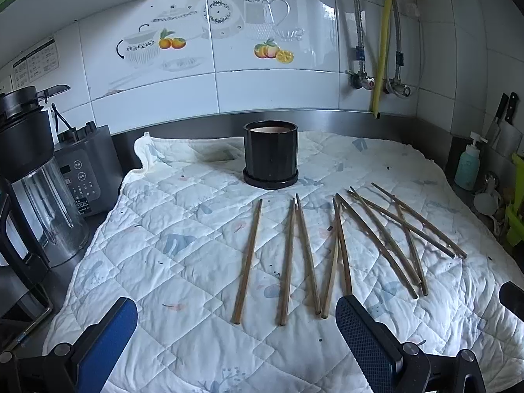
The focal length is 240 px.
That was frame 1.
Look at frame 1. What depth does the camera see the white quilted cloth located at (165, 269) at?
Roughly 11.9 inches.
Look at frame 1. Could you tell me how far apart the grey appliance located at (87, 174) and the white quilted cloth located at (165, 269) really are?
Around 10.4 inches, point to point.
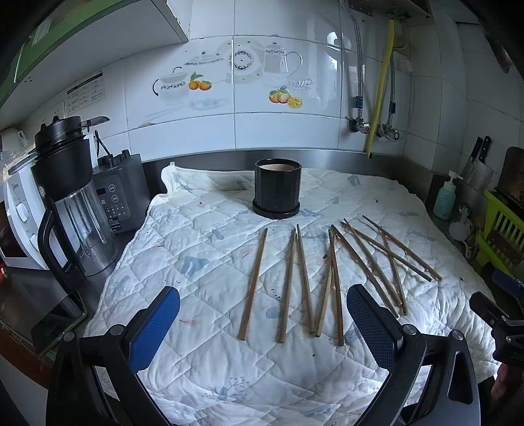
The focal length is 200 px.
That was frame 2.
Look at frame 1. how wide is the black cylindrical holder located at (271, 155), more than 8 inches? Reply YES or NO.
NO
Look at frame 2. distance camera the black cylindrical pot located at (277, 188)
That's 16.3 inches.
